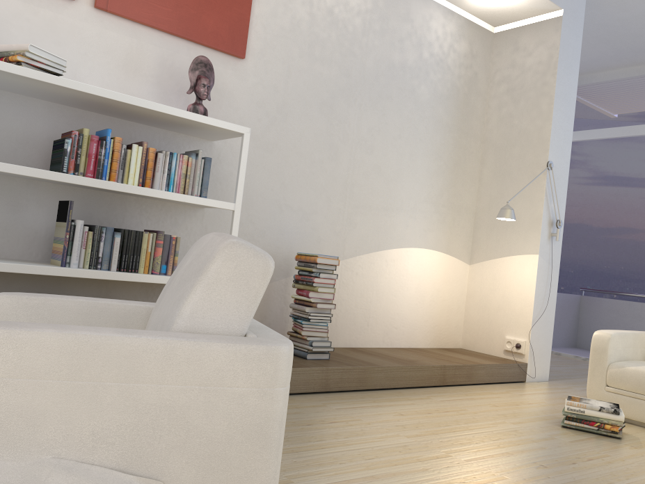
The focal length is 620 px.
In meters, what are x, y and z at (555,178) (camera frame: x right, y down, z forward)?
(2.03, -0.56, 5.36)

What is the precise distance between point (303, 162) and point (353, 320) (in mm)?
1327

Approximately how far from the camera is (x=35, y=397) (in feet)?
4.61

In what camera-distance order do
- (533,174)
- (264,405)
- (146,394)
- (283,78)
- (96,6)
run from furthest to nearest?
(533,174), (283,78), (96,6), (264,405), (146,394)

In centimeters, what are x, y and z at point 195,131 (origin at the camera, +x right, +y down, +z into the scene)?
(-79, -68, 380)

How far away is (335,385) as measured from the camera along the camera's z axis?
3.89 metres

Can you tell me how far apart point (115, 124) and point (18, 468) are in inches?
103

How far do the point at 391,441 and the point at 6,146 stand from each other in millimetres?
2513

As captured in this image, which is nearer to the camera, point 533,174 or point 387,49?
point 387,49

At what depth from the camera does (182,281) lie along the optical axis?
5.96 feet

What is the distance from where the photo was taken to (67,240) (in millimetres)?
3136

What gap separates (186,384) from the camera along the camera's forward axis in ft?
4.97

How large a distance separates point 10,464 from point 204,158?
2425 millimetres

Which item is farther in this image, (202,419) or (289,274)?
(289,274)

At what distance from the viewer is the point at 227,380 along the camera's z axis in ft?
5.08

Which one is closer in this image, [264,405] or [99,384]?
[99,384]

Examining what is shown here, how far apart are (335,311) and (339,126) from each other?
4.69 feet

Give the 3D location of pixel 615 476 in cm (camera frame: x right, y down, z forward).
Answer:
(132, 106, 279)

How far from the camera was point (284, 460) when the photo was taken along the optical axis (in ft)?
8.13

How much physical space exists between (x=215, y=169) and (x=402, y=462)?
228 centimetres

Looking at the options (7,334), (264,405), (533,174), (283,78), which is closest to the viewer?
(7,334)

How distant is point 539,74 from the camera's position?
544cm

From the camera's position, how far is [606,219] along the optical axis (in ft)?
36.5
